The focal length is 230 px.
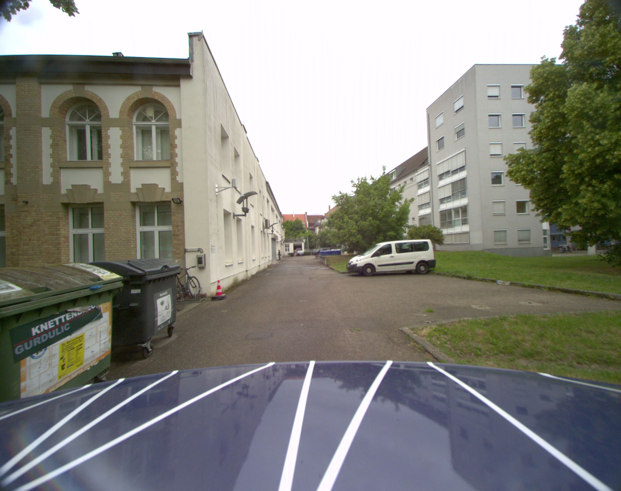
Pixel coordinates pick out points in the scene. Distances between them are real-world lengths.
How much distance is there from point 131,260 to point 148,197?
2156mm

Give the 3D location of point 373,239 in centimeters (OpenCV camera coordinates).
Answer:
(638, -56, 2293)

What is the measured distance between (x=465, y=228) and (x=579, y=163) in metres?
18.0

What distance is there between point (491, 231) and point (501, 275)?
54.0ft

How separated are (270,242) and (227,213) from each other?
643 inches

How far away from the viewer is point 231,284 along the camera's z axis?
10037 millimetres

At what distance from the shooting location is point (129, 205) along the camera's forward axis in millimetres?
7506

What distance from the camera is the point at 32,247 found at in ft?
23.7

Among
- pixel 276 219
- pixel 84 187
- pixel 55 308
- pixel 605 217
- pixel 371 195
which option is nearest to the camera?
pixel 55 308

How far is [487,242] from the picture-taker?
77.3 ft

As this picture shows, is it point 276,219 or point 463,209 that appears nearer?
point 463,209

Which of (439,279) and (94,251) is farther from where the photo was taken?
(439,279)

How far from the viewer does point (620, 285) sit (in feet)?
24.6

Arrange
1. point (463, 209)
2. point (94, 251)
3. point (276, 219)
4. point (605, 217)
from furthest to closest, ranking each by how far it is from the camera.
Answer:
point (276, 219)
point (463, 209)
point (605, 217)
point (94, 251)

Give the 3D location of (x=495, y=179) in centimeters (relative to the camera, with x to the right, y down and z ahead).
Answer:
(2267, -804, 2771)

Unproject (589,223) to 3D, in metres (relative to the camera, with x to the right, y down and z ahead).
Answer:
(11.25, -0.87, 9.08)

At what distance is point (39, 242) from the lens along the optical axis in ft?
23.8

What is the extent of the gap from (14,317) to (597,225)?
50.8 feet

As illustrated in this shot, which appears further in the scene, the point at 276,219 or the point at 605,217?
the point at 276,219

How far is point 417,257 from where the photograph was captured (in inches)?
490

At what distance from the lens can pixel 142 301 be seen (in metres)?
3.22

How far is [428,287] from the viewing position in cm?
904

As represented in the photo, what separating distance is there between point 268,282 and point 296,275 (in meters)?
3.28
